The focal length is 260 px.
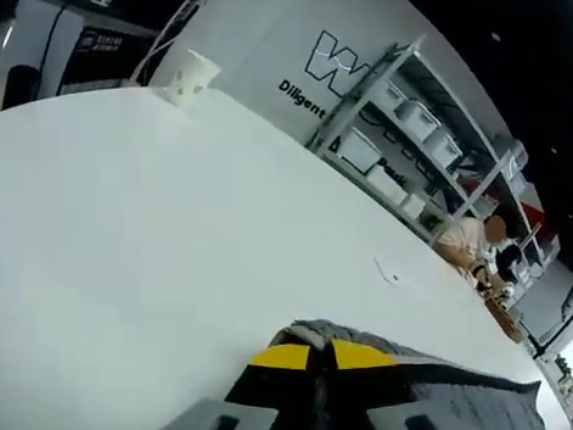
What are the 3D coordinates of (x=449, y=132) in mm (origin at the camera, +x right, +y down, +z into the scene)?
(1861, -1001, 2449)

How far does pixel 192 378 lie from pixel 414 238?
97.6 cm

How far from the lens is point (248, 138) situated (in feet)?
1.583

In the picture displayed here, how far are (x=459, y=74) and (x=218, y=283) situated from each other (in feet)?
10.510

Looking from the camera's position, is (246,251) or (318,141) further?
(318,141)

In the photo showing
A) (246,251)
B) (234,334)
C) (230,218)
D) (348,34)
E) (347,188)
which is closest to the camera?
(234,334)

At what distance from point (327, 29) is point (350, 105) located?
82.1 centimetres

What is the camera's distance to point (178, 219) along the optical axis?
0.172m

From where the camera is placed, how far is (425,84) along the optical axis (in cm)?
193.4

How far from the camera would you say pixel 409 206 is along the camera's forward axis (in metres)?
2.449

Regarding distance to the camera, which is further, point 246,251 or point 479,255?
point 479,255

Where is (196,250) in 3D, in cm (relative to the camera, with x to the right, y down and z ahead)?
(-5.9, 2.2, 16.0)

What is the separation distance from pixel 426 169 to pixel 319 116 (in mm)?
1402

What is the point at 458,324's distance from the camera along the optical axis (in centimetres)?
38.4

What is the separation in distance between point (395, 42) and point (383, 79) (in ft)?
2.940

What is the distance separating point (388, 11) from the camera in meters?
1.854

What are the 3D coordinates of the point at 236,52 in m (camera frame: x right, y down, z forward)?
(-0.500, -1.480, 2.000)

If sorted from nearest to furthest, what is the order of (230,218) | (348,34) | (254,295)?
(254,295) < (230,218) < (348,34)

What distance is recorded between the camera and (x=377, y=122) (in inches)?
95.44

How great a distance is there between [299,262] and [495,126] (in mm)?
3585

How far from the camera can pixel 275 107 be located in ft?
7.750

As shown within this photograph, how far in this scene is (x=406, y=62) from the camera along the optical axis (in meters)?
1.805

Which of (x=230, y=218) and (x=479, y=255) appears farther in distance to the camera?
(x=479, y=255)
